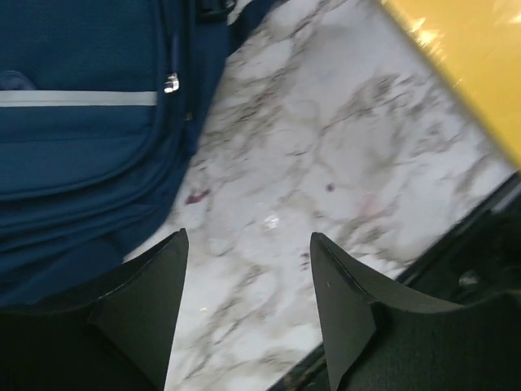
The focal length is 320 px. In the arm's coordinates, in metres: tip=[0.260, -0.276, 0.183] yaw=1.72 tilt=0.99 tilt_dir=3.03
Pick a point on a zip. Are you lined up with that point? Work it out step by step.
Zip: at (41, 98)
Spot straight below the gripper: (190, 229)
Error right in the image: about -0.109 m
Error up in the image: about 0.087 m
Image right, in the arm's axes = (cos(yaw), sin(yaw)) = (cos(1.72), sin(1.72)) = (-0.149, 0.989)
Image up, in the arm's axes = (-sin(yaw), cos(yaw)) = (-0.989, -0.149)
Move = error right * image right + error up * image up = -0.109 * (-0.149, 0.989) + 0.087 * (-0.989, -0.149) = (-0.070, -0.121) m
Goal = tip + move = (0.260, -0.276) + (-0.070, -0.121) = (0.190, -0.397) m
Length of the move = sqrt((-0.070)^2 + (-0.121)^2) = 0.140 m
Lined up (within 0.02 m)? 0.140 >= 0.02, so no
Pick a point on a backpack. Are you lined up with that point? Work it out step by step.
Backpack: at (109, 83)
Spot straight below the gripper: (190, 229)
Error right in the image: about -0.069 m
Error up in the image: about 0.101 m
Image right, in the arm's axes = (cos(yaw), sin(yaw)) = (cos(1.72), sin(1.72)) = (-0.149, 0.989)
Image up, in the arm's axes = (-sin(yaw), cos(yaw)) = (-0.989, -0.149)
Move = error right * image right + error up * image up = -0.069 * (-0.149, 0.989) + 0.101 * (-0.989, -0.149) = (-0.090, -0.083) m
Goal = tip + move = (0.260, -0.276) + (-0.090, -0.083) = (0.170, -0.359) m
Length of the move = sqrt((-0.090)^2 + (-0.083)^2) = 0.122 m
Lined up (within 0.02 m)? 0.122 >= 0.02, so no
